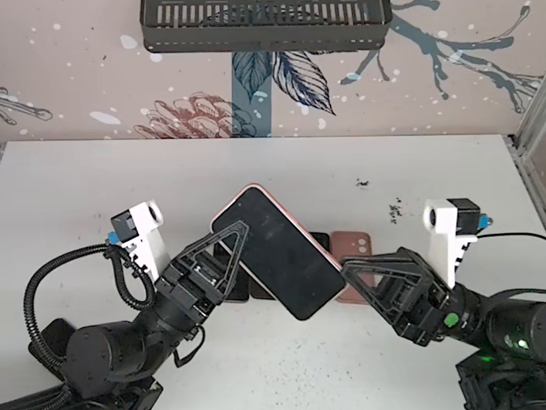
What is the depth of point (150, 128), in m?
1.276
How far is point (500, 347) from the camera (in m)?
0.569
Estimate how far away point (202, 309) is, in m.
0.572
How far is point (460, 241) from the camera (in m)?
0.565
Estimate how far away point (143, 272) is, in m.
0.619
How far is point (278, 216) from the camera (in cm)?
58.2
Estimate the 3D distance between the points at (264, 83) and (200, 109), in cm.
15.6
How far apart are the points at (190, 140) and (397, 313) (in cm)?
79.5
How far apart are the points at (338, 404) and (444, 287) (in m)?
0.389
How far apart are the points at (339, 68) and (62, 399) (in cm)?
86.5
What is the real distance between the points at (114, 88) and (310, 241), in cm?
75.1
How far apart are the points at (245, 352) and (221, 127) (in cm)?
53.4
